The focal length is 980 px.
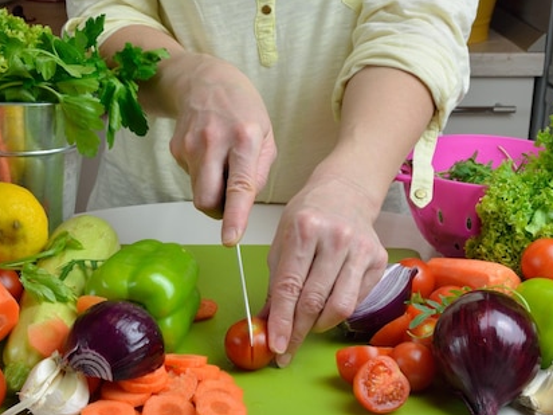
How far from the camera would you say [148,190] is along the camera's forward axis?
62.5 inches

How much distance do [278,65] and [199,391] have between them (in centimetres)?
68

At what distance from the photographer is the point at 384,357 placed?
0.95 m

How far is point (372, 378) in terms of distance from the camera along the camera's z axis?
36.7 inches

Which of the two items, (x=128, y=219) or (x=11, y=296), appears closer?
(x=11, y=296)

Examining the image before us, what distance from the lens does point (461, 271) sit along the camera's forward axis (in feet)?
3.65

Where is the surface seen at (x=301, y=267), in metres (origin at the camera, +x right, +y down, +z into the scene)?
(0.02, 0.06, 0.98)

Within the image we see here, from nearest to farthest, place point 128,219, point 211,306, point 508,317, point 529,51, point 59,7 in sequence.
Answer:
point 508,317 < point 211,306 < point 128,219 < point 529,51 < point 59,7

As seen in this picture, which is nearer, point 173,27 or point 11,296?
point 11,296

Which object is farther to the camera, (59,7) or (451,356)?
(59,7)

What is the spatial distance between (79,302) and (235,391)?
0.63 feet

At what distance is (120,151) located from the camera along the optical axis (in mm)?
1593

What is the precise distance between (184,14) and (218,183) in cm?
55

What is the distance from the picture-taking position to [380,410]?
0.92 metres

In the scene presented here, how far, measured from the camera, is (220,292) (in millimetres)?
1197

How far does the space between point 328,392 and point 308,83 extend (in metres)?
0.63

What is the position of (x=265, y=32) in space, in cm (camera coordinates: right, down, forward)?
(-2, -26, 147)

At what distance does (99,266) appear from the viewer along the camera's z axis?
108 cm

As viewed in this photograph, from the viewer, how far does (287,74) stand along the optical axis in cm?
149

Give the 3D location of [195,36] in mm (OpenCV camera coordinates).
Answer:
(-124, -261, 1508)

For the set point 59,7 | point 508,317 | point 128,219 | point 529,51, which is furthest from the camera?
point 59,7

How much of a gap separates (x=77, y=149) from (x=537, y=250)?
56cm

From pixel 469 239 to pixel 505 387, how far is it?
13.1 inches
